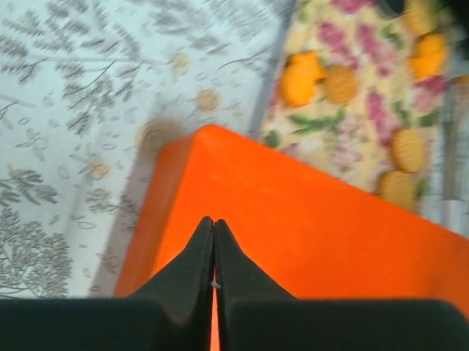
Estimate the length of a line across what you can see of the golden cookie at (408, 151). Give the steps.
Actual size: about 4.7 cm
Edges: (408, 128), (408, 172)
Size in the image = 172 - 128 = 44 px
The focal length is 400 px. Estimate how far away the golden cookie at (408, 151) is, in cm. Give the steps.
Depth = focal length * actual size / size in the image = 400 * 4.7 / 44 = 42.7 cm
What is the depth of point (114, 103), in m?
0.291
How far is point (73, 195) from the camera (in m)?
0.271
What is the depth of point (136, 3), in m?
0.307
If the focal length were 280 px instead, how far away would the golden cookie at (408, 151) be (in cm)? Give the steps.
Depth = focal length * actual size / size in the image = 280 * 4.7 / 44 = 29.9 cm
